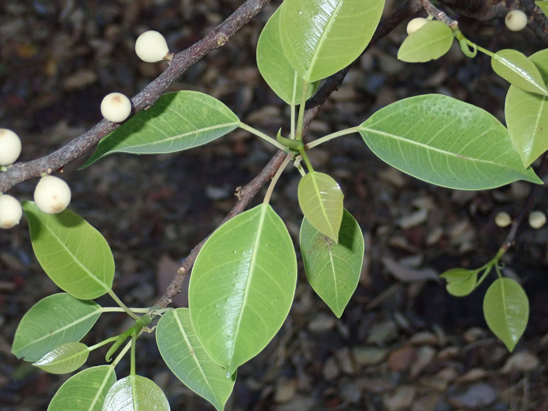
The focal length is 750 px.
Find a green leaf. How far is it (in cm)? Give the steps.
Location: (445, 143)
Edges: (366, 120), (540, 179)
Size in pixels = sqrt((540 - 366)^2 + (179 - 120)^2) = 184 px
True size: about 6.7 cm
Depth = focal length * true size / size in pixels = 750 * 6.7 / 184 = 27.3 cm
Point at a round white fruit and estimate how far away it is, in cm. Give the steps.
Location: (52, 195)
Edges: (50, 175), (53, 213)
Size in pixels = sqrt((53 - 50)^2 + (213 - 175)^2) = 38 px
True size: about 1.3 cm
Depth = focal length * true size / size in pixels = 750 * 1.3 / 38 = 25.7 cm
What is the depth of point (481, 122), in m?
0.268
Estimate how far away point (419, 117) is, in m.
0.277
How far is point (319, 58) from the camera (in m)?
0.276
